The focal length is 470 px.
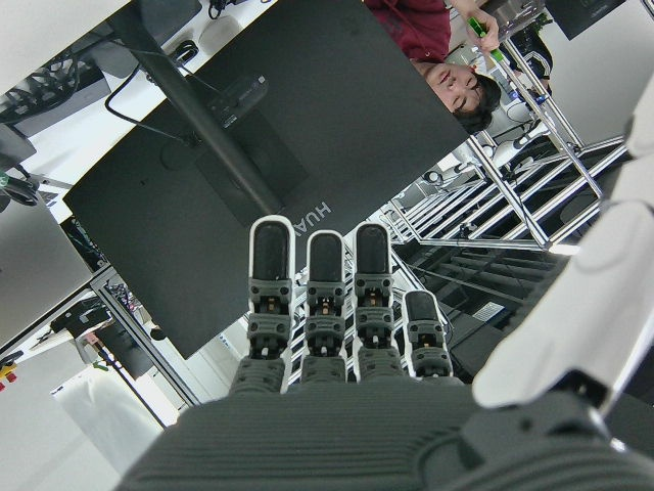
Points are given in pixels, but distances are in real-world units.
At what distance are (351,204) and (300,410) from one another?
56.7 centimetres

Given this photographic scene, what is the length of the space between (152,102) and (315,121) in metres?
0.41

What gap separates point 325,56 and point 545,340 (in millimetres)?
635

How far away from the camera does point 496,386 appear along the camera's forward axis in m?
0.10

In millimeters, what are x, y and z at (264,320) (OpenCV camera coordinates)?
(-26, 29, 189)

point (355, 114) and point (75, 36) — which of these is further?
point (355, 114)

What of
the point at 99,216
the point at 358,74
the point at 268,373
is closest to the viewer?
the point at 268,373

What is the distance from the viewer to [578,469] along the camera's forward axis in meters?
0.08

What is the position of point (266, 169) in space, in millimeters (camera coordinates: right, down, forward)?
(-87, -112, 665)

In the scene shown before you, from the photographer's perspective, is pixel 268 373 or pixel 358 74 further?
pixel 358 74

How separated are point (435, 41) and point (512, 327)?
63.03 inches

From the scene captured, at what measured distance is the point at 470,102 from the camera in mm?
1498

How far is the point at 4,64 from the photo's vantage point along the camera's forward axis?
0.44m

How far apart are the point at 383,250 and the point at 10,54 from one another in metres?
0.42

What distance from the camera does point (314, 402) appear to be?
0.11 m

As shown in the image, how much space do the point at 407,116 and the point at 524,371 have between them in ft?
1.97

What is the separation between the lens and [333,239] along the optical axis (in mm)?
220

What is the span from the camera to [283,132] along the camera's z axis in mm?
665

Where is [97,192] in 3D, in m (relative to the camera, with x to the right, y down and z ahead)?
(-0.346, -0.084, 0.711)

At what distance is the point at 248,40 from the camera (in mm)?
669

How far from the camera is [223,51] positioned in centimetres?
67.4

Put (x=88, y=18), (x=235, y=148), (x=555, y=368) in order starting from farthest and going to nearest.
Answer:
(x=235, y=148) > (x=88, y=18) > (x=555, y=368)

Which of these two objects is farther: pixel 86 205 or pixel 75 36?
pixel 86 205
